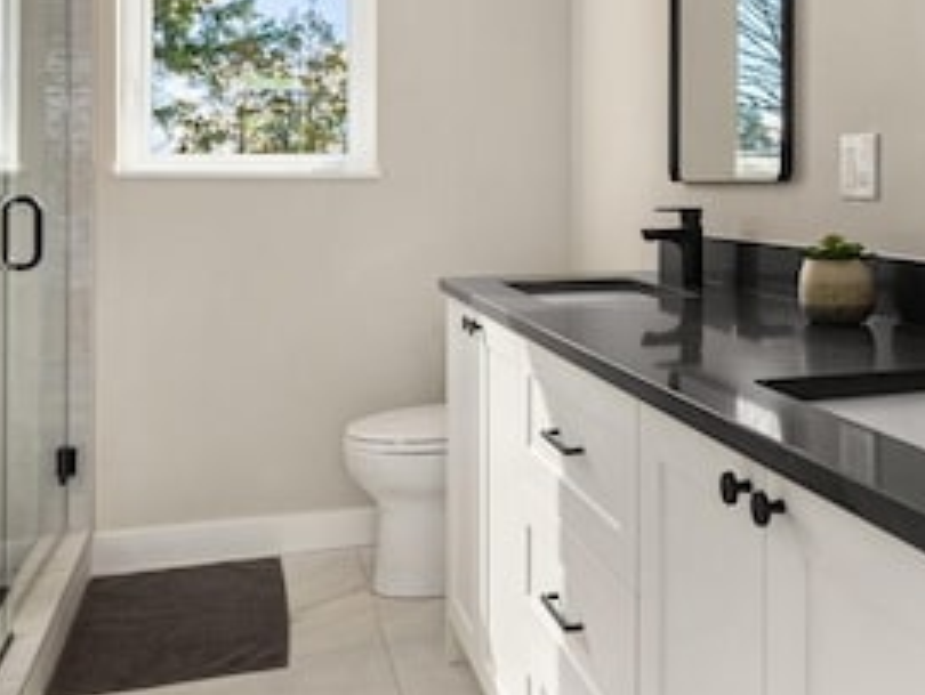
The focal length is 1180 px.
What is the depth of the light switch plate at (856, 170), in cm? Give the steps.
Edges: (859, 132), (859, 200)
Physical size ≈ 12.3 cm
Apparent size = 200 − 132 = 68 px
Distance = focal length × physical size / apparent size = 1180 × 12.3 / 68 = 213.4 cm
